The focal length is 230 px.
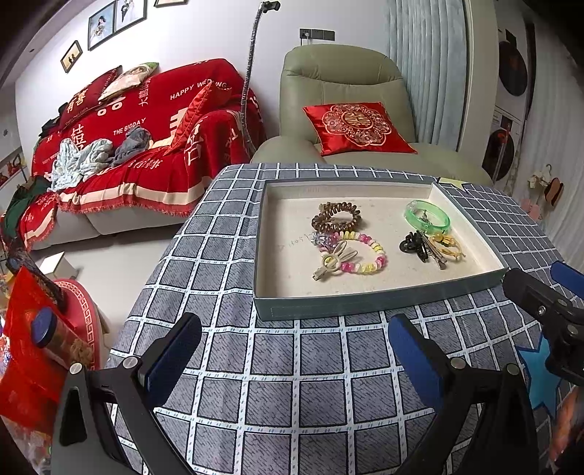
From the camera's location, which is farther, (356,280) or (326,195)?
(326,195)

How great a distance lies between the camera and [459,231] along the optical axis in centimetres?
27.3

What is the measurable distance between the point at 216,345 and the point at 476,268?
0.315 metres

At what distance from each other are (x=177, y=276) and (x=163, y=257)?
43 millimetres

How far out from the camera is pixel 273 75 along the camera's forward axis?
1.226 meters

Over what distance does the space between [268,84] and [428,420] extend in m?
1.751

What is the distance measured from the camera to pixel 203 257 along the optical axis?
0.254 meters

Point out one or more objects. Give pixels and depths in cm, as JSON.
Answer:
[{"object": "checked desk", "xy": [321, 369], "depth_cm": 15.7}]

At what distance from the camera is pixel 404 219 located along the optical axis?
298mm

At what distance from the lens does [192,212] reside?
32.4cm

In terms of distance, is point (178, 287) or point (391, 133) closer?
point (178, 287)

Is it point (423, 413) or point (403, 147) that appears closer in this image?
point (423, 413)

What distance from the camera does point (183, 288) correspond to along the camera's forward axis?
8.62 inches

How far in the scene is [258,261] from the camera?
0.204m

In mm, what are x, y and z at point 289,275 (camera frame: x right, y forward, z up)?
(-5, 227, -26)

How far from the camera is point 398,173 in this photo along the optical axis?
0.432 m

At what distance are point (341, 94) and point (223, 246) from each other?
1136 millimetres

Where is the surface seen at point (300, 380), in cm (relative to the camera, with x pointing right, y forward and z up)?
(0.5, 15.1, -9.9)
